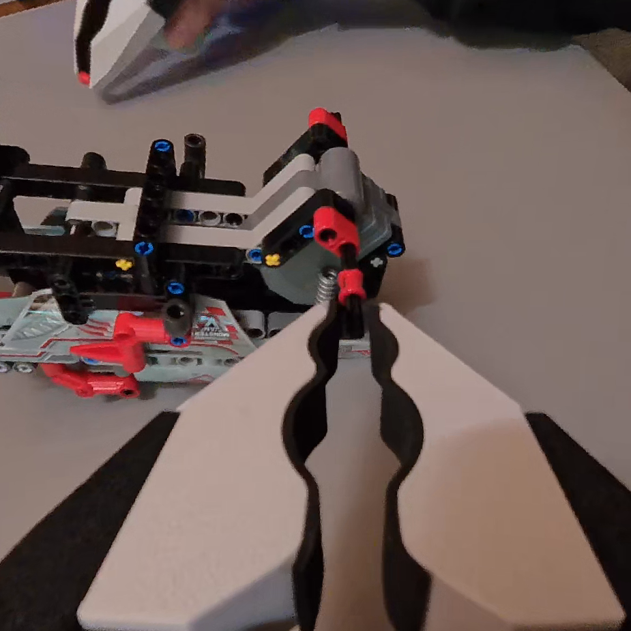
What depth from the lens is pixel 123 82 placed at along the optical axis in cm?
38.4

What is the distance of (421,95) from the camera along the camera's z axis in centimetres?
32.4

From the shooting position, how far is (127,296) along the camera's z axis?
17.5 centimetres

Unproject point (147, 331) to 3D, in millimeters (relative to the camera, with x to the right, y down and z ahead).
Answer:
(-52, 7, 178)

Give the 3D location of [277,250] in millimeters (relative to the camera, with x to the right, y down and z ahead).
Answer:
(-10, -18, 171)

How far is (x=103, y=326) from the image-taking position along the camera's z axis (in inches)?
7.34

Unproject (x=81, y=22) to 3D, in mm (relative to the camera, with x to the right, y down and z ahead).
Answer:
(-131, -164, 344)

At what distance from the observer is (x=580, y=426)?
18.8 centimetres

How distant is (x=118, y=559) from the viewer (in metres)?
0.070

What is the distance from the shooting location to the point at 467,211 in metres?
0.262

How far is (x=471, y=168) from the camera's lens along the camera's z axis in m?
0.280

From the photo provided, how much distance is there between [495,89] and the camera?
315mm
